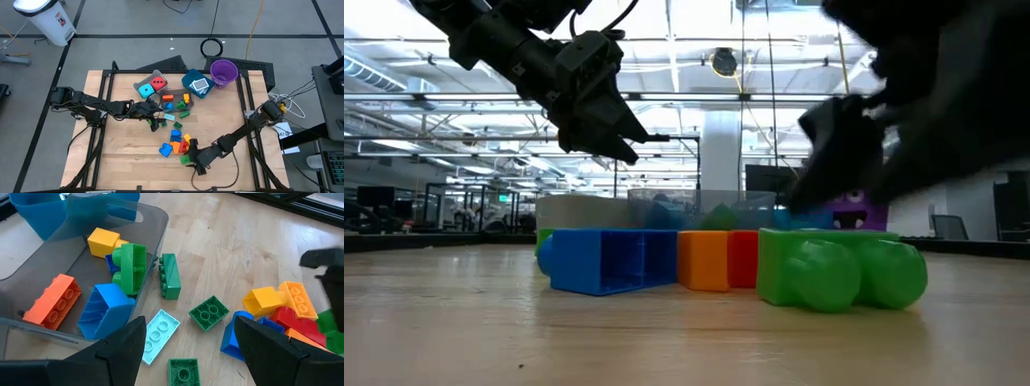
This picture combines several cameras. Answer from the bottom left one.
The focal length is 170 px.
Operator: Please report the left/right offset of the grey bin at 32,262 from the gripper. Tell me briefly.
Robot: 17.2 cm left, approximately.
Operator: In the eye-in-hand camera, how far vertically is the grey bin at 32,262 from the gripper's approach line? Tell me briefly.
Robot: Go 1.9 cm up.
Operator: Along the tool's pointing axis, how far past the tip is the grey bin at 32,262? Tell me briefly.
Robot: That'd be 10.0 cm.
